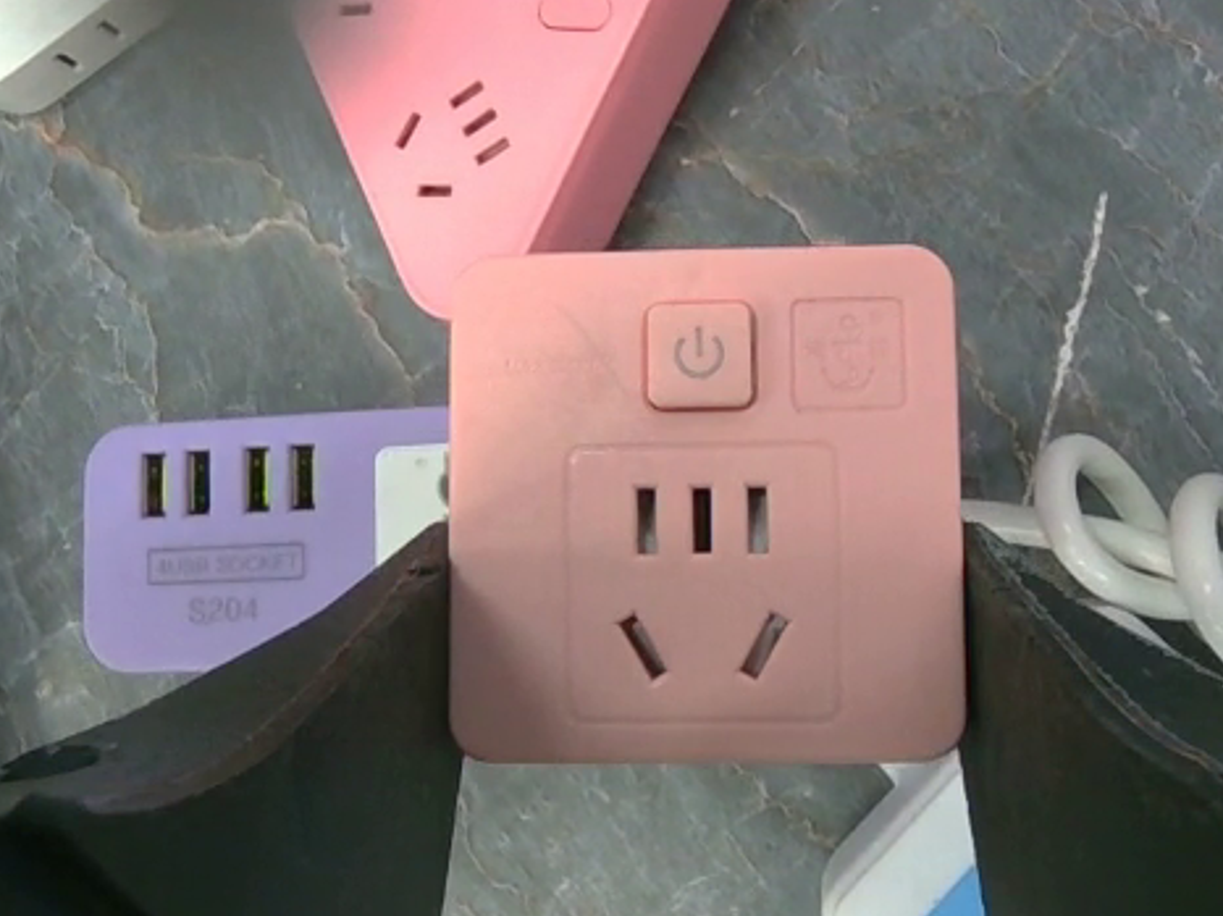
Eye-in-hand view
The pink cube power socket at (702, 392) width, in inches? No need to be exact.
2 inches
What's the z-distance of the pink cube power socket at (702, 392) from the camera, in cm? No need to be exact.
13 centimeters
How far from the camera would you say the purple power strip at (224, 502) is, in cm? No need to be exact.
22 centimeters
